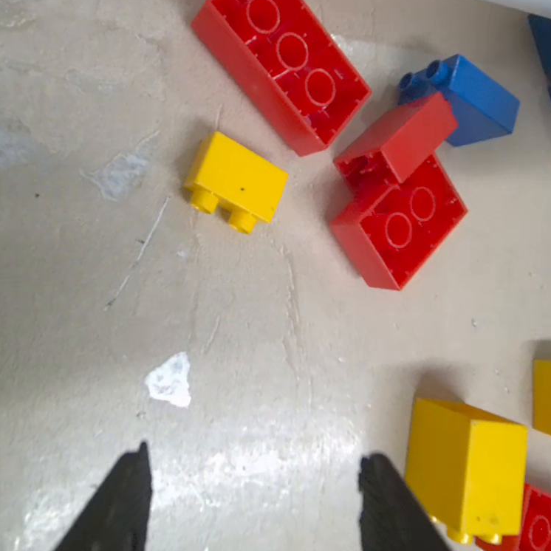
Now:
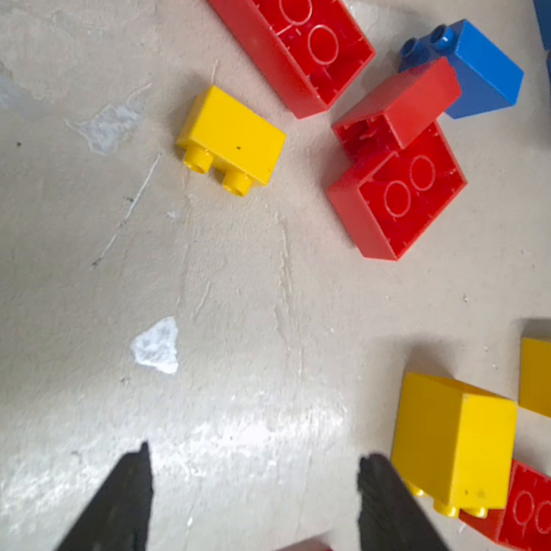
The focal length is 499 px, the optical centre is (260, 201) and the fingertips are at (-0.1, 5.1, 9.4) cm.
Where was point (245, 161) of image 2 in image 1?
[248, 201]
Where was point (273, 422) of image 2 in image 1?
[285, 452]
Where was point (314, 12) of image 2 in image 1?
[310, 57]
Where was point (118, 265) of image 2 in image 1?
[131, 304]
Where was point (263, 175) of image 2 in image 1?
[266, 213]
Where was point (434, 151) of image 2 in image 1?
[434, 181]
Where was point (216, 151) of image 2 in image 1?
[220, 194]
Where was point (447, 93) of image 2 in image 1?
[443, 126]
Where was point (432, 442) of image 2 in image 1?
[443, 467]
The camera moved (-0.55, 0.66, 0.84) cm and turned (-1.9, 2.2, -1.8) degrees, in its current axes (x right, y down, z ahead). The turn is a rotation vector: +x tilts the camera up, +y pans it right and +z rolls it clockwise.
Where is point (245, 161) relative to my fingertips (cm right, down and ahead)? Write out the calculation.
In image 1: (248, 201)
Lens distortion: small, but non-square pixels can throw off triangulation
Estimated depth ≈ 16.8 cm
Right of the camera = (x − centre x) × depth / focal length = (245 − 260) × 16.8 / 499 = -0.5 cm
Down from the camera = (y − centre y) × depth / focal length = (161 − 201) × 16.8 / 499 = -1.3 cm
From the fingertips = (right, down, depth) − fingertips = (-0.5, -1.3, 16.8) − (-0.1, 5.1, 9.4) = (-0.4, -6.4, 7.4) cm
Between the fingers? no
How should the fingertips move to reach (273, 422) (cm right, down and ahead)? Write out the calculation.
In image 1: (285, 452)
Lens distortion: small
Corrected for the turn = (285, 452) rotated by (1.9, -2.2, 1.8) degrees = (258, 432)
Disparity in x = 258 − 273 = -15 px
Pixels from centre = 258 − 260 = -2 px
Depth = (focal length × move right − pixels from centre × move ahead) / disparity = (499 × (-0.55) − (-2) × 0.84) / (-15) = (-274.45 − (-1.68)) / (-15) = -272.77 / (-15) = 18.2 cm
Right of the camera ≈ 0.5 cm
Down from the camera ≈ 7.5 cm
From the fingertips = (right, down, depth) − fingertips = (0.5, 7.5, 18.2) − (-0.1, 5.1, 9.4) = (0.6, 2.4, 8.8) cm
Between the fingers? no
